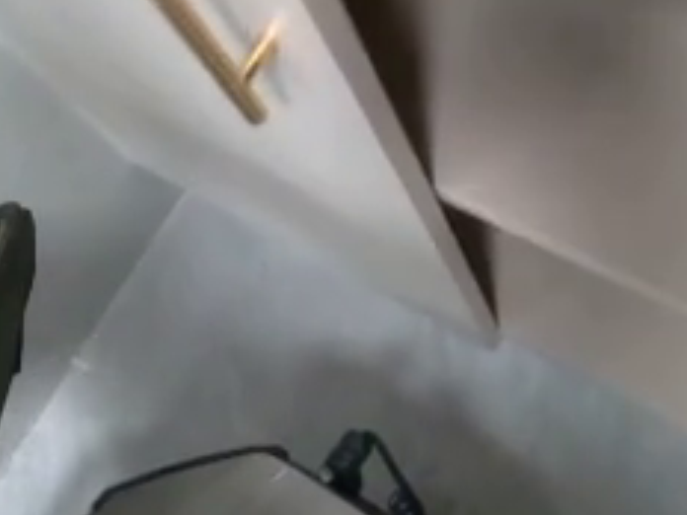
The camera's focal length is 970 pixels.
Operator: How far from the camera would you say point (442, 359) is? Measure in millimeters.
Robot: Roughly 925 millimeters.
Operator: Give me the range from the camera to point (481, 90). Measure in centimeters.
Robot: Roughly 56.1 centimeters.
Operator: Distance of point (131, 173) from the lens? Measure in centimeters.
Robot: Roughly 98.6 centimeters.
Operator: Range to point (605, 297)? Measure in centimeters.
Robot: Roughly 76.1 centimeters.
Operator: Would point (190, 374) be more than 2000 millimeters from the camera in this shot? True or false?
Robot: False.
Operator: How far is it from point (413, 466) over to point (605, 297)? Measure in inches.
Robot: Roughly 10.3 inches.
